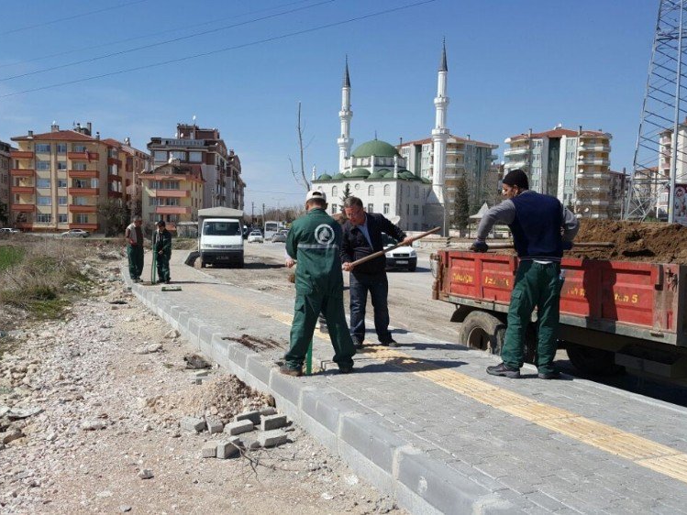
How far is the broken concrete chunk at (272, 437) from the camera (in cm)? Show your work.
Endpoints: (257, 440), (287, 436)
True span ≈ 24.1 cm
Span in pixels = √((287 − 257)² + (440 − 436)²) = 30 px
Focal length ≈ 640 px
Depth = focal length × true span ÷ span in pixels = 640 × 24.1 ÷ 30 = 514.1 cm
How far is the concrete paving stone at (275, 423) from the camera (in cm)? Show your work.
Endpoints: (260, 425), (287, 421)
True span ≈ 24.1 cm
Span in pixels = √((287 − 260)² + (425 − 421)²) = 27 px
Depth = focal length × true span ÷ span in pixels = 640 × 24.1 ÷ 27 = 571.3 cm
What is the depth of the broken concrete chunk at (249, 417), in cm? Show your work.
Endpoints: (234, 417), (260, 417)
True span ≈ 22.5 cm
Span in pixels = 260 − 234 = 26 px
Depth = focal length × true span ÷ span in pixels = 640 × 22.5 ÷ 26 = 553.8 cm
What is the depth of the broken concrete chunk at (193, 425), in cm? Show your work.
Endpoints: (179, 423), (207, 427)
True span ≈ 24.5 cm
Span in pixels = √((207 − 179)² + (427 − 423)²) = 28 px
Depth = focal length × true span ÷ span in pixels = 640 × 24.5 ÷ 28 = 560.0 cm
